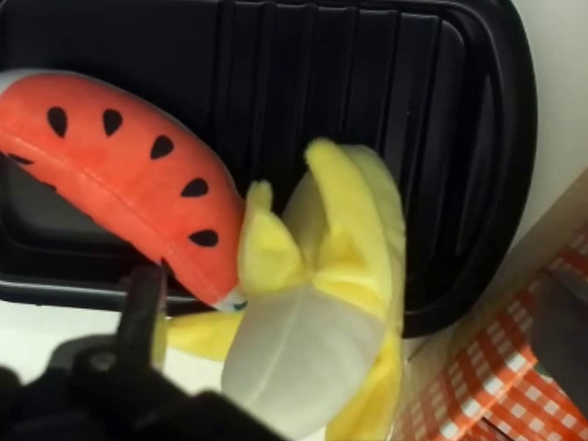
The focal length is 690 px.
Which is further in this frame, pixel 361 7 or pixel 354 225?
pixel 361 7

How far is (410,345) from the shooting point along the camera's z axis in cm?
33.8

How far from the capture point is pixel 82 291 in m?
0.306

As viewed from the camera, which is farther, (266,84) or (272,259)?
(266,84)

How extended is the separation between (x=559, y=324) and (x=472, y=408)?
0.351 ft

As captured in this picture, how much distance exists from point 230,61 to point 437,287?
135 millimetres

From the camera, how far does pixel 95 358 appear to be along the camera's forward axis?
0.370ft

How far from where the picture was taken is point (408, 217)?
12.71 inches

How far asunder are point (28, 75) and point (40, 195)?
0.232ft

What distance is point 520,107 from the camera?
28.5 cm

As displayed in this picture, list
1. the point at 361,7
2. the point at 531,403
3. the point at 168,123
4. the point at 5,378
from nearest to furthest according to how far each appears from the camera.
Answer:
the point at 5,378, the point at 168,123, the point at 361,7, the point at 531,403

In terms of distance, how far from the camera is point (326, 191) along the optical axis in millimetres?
265

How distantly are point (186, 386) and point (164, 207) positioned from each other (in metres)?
0.117

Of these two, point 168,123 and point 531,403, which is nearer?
point 168,123

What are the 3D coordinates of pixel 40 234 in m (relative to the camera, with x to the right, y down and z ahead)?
(-0.122, 0.007, 0.323)

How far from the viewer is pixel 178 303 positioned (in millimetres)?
308

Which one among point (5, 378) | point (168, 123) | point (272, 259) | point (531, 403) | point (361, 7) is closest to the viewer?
point (5, 378)

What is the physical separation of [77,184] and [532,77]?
0.186 metres

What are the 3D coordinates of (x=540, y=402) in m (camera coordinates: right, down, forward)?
(0.113, 0.084, 0.338)

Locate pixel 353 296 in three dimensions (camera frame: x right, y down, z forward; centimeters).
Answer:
(2.1, 2.7, 25.2)

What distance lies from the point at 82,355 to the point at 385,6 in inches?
8.88

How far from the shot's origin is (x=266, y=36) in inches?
11.80

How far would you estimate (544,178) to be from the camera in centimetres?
32.3
